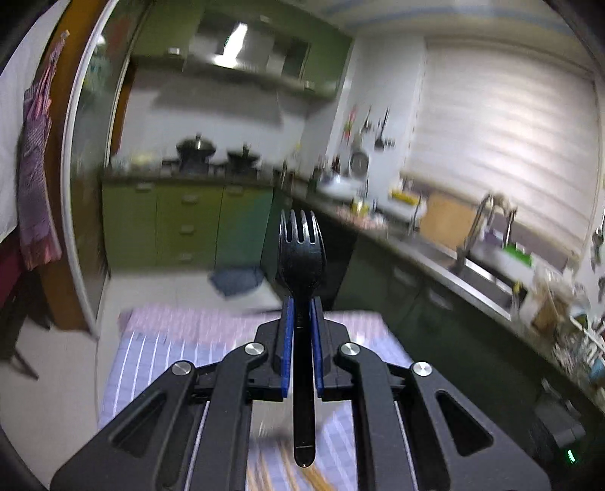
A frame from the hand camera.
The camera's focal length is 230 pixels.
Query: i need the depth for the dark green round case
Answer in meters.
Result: I don't see a dark green round case.
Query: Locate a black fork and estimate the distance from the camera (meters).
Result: column 301, row 256, 0.13 m
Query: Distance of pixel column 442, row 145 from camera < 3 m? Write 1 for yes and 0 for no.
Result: 1
